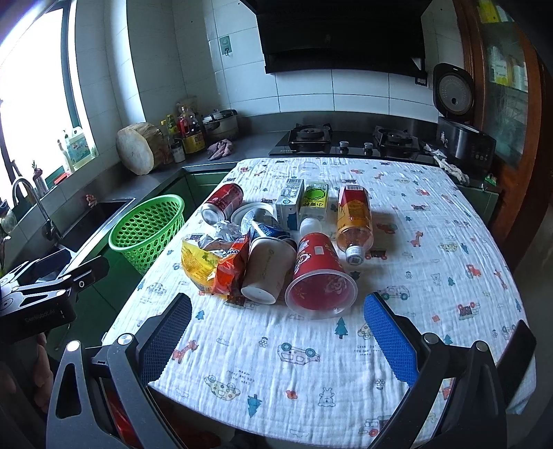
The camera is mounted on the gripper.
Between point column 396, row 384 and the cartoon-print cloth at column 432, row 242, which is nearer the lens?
Point column 396, row 384 is closest.
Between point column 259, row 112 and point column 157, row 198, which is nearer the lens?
Point column 157, row 198 is closest.
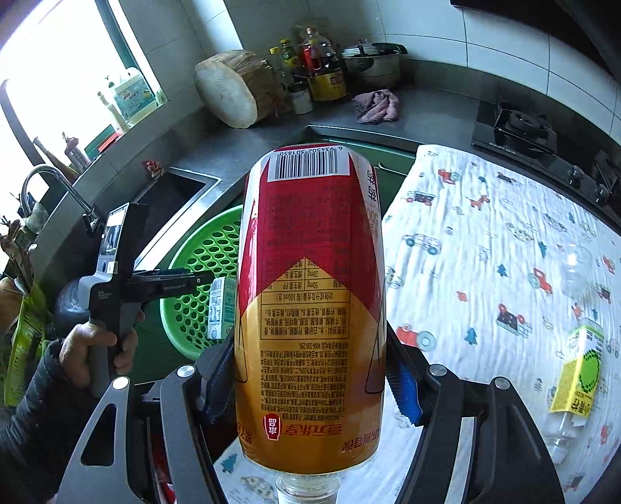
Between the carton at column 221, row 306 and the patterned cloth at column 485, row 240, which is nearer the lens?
The patterned cloth is closest.
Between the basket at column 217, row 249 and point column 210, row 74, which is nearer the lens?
The basket at column 217, row 249 is closest.
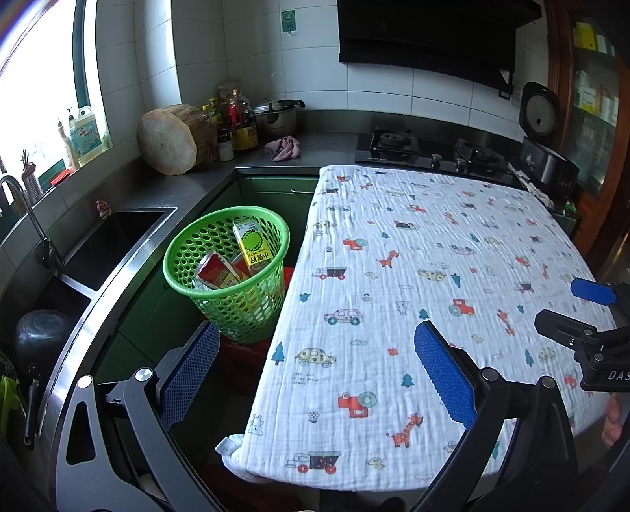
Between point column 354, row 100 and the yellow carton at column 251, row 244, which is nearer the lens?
The yellow carton at column 251, row 244 is closest.
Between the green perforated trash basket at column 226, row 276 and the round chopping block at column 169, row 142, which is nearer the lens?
The green perforated trash basket is closest.
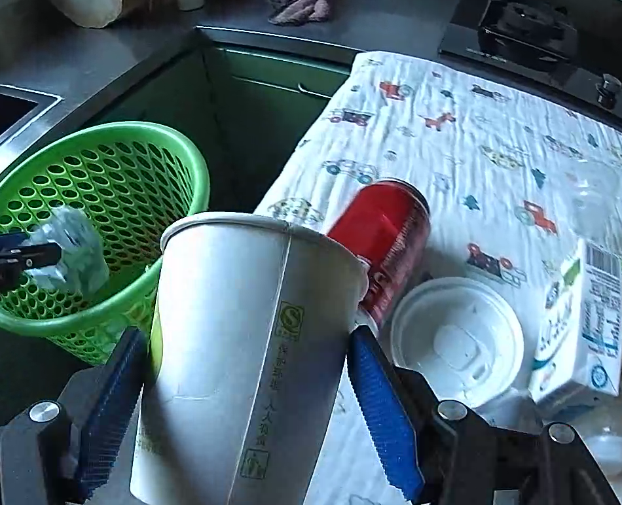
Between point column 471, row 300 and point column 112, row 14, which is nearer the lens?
Point column 471, row 300 is closest.
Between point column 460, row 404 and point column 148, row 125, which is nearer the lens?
Point column 460, row 404 is closest.
